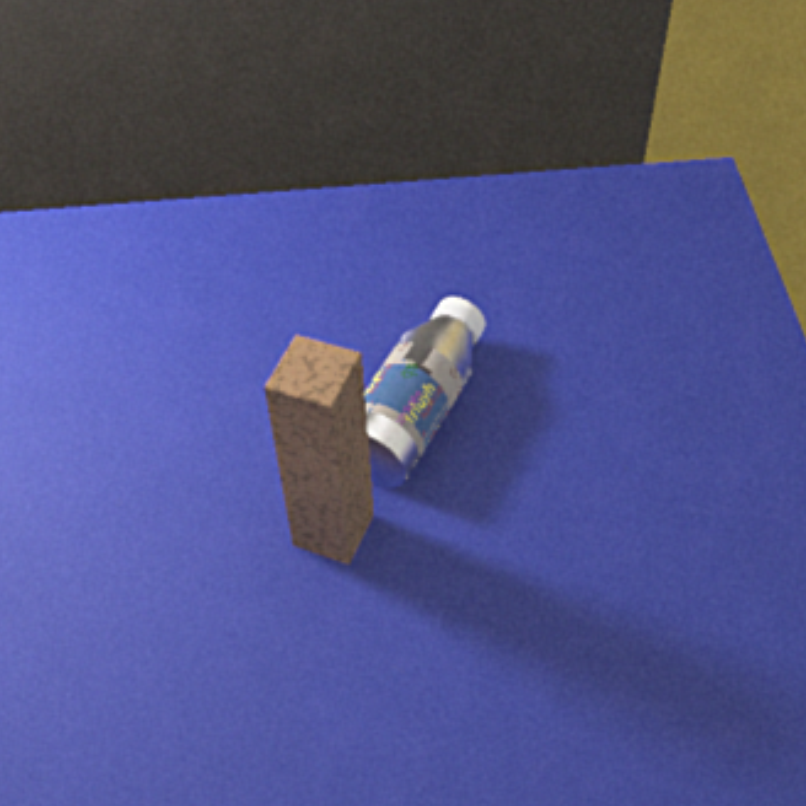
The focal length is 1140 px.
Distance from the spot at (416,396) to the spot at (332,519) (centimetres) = 8.8 cm
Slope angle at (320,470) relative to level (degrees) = 90 deg
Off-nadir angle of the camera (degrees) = 40 deg
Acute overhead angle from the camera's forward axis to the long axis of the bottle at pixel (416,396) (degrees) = 28 deg
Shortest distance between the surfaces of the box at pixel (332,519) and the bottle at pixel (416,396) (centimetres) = 1.7 cm
